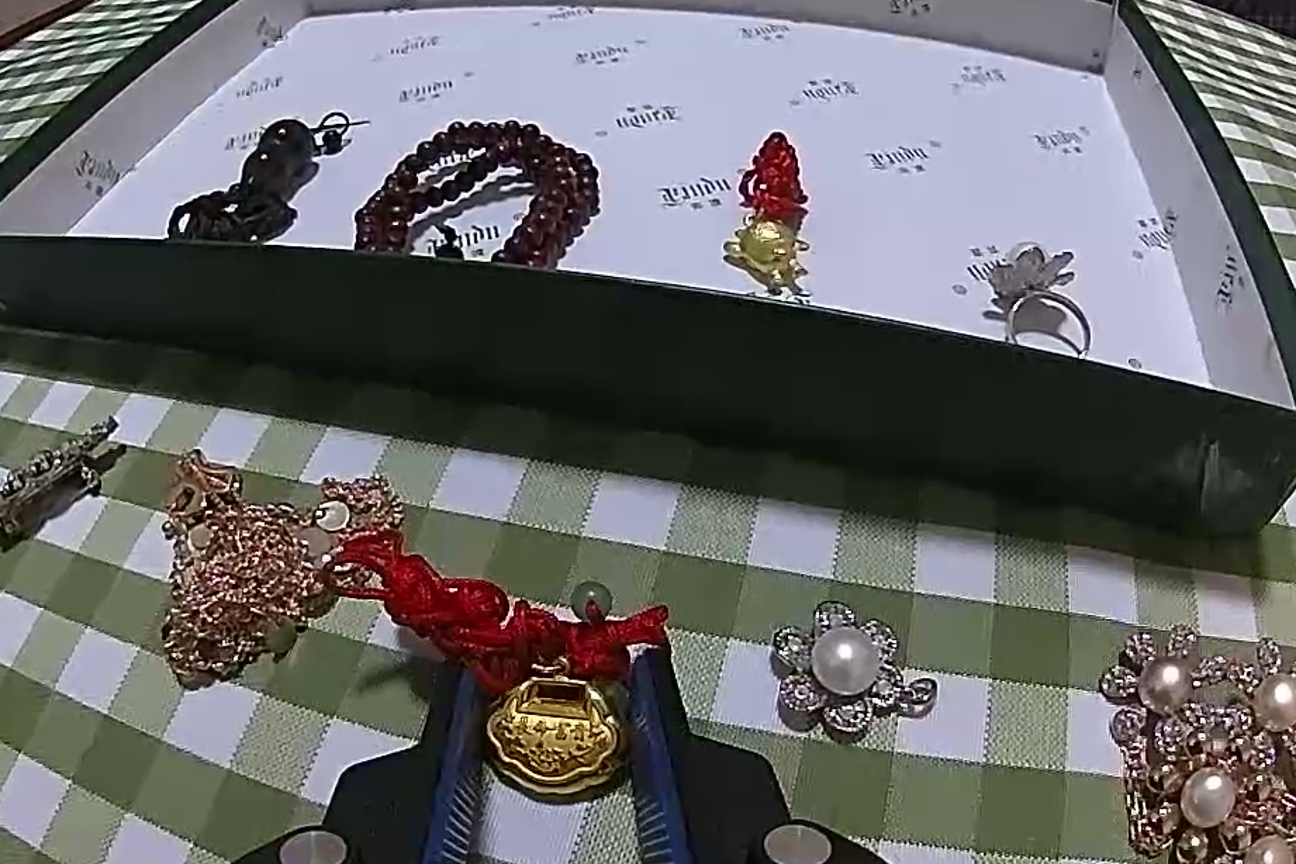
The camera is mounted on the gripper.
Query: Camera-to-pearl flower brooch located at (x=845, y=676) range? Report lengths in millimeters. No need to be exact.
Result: Roughly 122mm
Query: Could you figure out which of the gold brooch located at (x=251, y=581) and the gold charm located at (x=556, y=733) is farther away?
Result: The gold brooch
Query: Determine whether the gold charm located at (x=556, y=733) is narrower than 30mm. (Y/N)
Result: Y
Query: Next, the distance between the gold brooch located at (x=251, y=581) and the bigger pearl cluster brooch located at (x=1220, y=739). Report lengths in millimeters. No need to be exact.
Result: Roughly 167mm
